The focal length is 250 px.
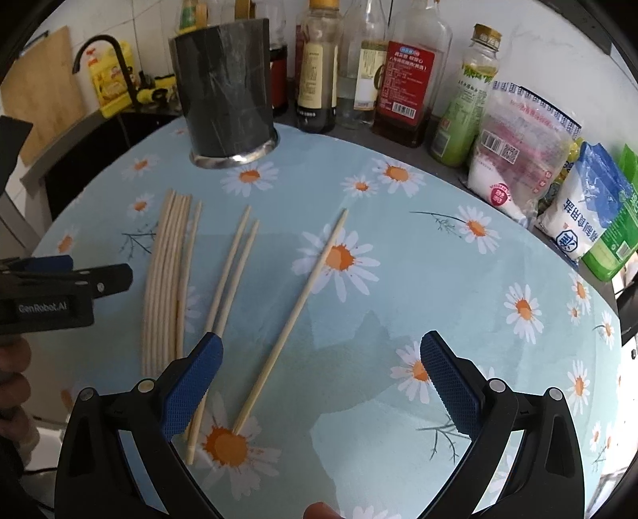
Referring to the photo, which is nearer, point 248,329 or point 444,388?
point 444,388

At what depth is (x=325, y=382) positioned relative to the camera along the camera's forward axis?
0.139 m

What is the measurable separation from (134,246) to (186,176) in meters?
0.102

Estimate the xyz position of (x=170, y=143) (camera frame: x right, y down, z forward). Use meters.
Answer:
(-0.223, -0.183, 0.287)

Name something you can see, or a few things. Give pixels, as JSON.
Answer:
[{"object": "black tap", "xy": [125, 67]}]

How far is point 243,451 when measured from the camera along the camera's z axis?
0.110 m

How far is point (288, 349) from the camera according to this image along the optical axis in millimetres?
149

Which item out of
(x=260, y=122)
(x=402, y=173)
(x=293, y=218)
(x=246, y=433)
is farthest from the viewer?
(x=402, y=173)

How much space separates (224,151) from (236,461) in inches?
11.02

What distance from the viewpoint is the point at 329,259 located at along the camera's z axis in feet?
0.615

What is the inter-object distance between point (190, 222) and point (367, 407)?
8.16 inches

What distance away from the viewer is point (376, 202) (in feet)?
0.739

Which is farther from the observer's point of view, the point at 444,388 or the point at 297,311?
the point at 297,311

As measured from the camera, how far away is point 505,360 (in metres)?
0.145

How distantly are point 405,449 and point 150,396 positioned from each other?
0.143 metres

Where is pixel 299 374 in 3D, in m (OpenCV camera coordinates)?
(-0.012, 0.067, 0.141)

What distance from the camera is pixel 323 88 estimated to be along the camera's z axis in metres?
0.241

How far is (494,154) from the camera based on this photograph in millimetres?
205
